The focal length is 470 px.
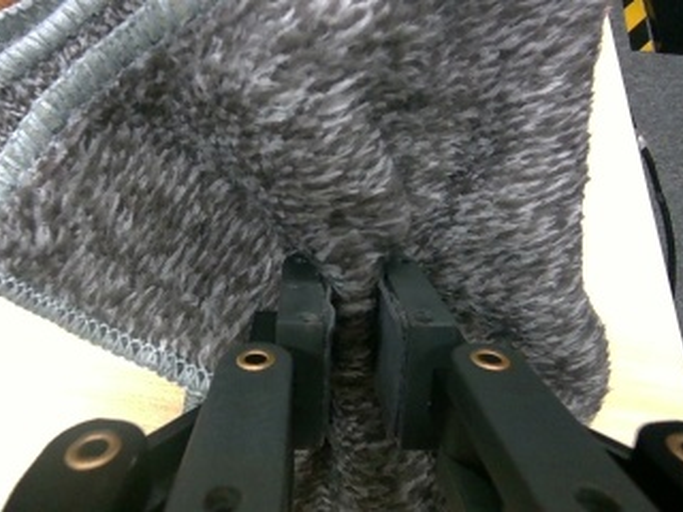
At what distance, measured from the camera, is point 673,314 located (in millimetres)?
171

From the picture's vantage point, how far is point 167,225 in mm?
90

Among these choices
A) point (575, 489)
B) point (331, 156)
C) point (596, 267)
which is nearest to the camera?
point (575, 489)

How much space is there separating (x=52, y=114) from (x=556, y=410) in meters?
0.09

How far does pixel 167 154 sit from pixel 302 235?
1.18 inches

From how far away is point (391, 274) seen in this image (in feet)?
0.30

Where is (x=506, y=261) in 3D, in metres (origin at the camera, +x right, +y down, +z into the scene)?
(0.033, 0.001, 0.095)

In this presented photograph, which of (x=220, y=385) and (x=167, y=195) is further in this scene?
(x=167, y=195)

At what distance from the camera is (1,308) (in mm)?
163

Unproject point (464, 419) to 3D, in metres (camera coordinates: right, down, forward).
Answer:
(0.017, 0.023, 0.066)

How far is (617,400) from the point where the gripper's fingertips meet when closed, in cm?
10.7

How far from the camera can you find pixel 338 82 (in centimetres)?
7.7

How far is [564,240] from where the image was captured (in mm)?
93

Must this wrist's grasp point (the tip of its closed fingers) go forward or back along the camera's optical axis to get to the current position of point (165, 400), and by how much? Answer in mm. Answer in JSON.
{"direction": "forward", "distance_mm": 38}

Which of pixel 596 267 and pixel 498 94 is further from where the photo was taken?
pixel 596 267

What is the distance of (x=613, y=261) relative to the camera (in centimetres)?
18.0

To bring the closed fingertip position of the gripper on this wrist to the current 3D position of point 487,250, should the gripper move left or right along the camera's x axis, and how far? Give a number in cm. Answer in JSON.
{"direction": "right", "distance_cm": 2.9}

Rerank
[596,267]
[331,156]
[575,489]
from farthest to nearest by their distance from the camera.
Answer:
[596,267] > [331,156] > [575,489]

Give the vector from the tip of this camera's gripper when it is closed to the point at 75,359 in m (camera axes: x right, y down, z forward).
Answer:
(-0.093, 0.030, 0.043)

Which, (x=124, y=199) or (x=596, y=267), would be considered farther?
(x=596, y=267)

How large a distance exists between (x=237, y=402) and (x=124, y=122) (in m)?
0.06

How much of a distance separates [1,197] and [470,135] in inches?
3.38

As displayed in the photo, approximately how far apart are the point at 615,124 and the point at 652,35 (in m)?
1.17

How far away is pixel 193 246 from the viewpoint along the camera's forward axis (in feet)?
0.30

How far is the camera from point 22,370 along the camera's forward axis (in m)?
0.15

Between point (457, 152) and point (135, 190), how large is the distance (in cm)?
6.2

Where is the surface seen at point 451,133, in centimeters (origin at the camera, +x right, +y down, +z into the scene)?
(2.1, -2.3, 8.9)
